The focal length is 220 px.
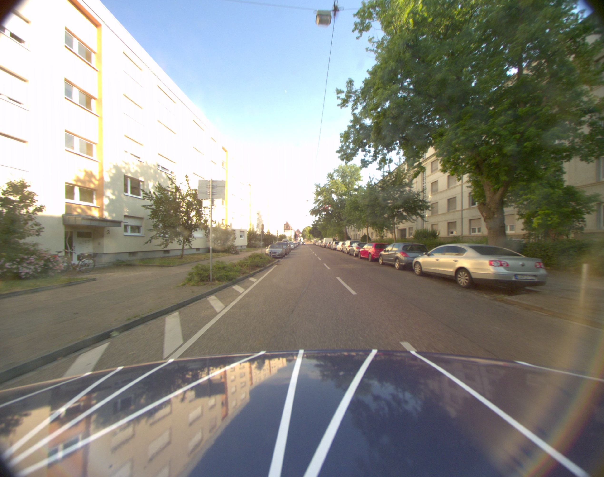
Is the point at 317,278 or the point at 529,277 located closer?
the point at 529,277

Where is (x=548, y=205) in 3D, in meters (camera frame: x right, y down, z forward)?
(11.27, -1.52, 9.94)

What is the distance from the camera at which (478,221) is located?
75.5 ft

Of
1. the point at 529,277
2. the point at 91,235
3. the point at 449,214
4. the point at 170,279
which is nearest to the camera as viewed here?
the point at 529,277

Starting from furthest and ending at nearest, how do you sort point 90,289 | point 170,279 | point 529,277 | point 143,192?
point 143,192 > point 170,279 > point 90,289 > point 529,277

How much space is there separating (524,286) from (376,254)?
33.2 ft

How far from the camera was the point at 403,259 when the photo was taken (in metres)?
11.1

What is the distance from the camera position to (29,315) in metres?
4.80

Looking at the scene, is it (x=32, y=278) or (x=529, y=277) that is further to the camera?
(x=32, y=278)

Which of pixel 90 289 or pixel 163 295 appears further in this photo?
pixel 90 289

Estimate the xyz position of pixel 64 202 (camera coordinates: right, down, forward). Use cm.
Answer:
(-1239, -189, 1127)

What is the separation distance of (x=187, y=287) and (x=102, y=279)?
449cm

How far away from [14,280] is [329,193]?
4672 cm

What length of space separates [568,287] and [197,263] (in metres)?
18.7

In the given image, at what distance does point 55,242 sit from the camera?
10758 millimetres

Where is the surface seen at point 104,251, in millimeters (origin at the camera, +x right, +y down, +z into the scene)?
(-12114, 832, 13244)

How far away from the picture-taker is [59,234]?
35.8 ft

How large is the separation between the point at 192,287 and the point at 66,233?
10224 millimetres

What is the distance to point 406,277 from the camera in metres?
9.83

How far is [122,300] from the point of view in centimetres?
611

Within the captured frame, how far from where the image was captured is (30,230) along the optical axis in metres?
8.45

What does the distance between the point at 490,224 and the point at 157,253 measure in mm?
22723

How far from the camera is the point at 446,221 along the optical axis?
28.0 metres
